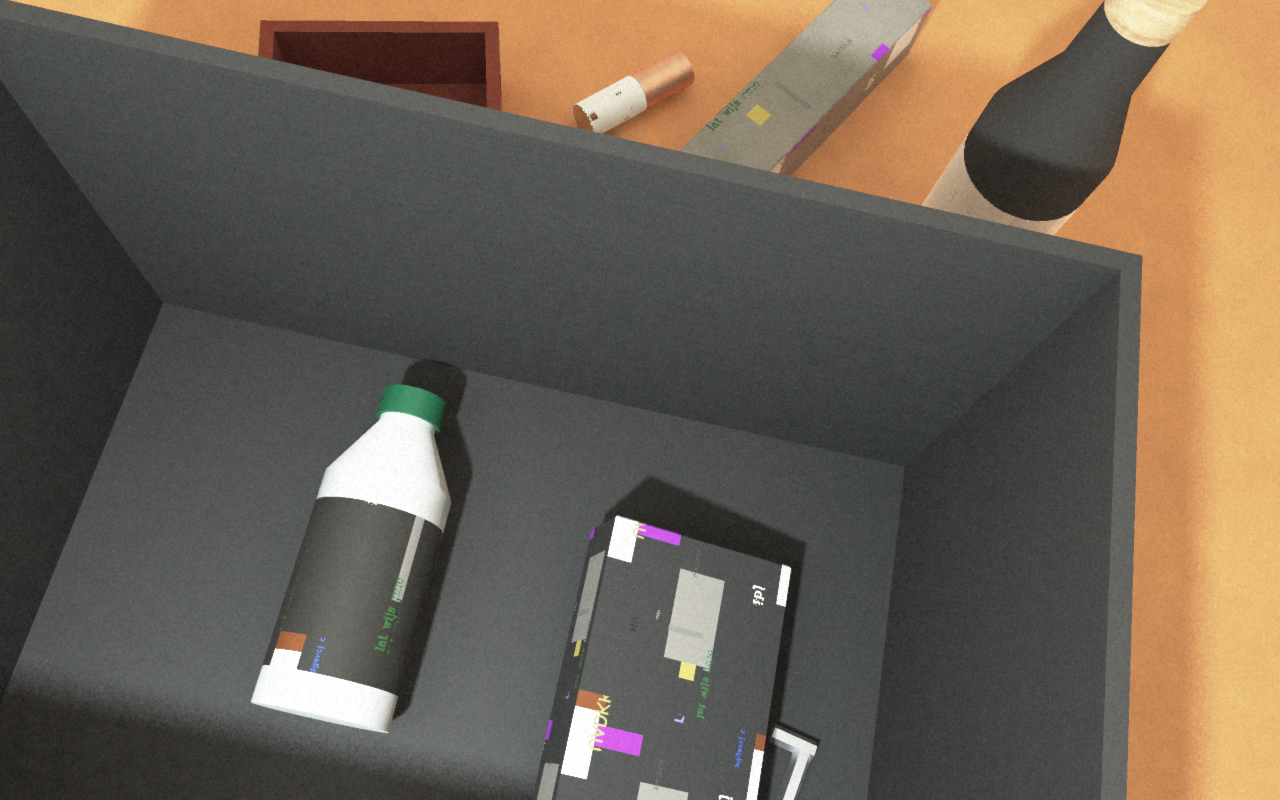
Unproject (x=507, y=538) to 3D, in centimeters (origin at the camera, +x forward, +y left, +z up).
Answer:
(51.8, 6.4, -6.7)

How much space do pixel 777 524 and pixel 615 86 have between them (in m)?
0.257

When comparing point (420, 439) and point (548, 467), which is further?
point (548, 467)

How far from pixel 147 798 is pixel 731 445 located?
30.9 centimetres

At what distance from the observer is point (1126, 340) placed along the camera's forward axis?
340 millimetres

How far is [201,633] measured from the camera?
49.0 centimetres

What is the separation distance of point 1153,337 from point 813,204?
33.6cm

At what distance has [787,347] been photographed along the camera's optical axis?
1.476 ft

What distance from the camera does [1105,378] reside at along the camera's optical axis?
342 millimetres

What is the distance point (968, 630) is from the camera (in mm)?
412

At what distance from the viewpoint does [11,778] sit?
0.461 meters

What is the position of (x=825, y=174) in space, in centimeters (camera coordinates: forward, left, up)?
(61.3, -10.6, 12.8)

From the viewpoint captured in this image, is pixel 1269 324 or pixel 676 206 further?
pixel 1269 324

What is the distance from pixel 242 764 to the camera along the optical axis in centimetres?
47.2

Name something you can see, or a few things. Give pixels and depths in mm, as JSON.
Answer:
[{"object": "bottle", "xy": [362, 572], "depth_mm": 449}]

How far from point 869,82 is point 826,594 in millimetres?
291

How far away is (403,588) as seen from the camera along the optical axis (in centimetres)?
45.8

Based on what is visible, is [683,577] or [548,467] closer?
[683,577]
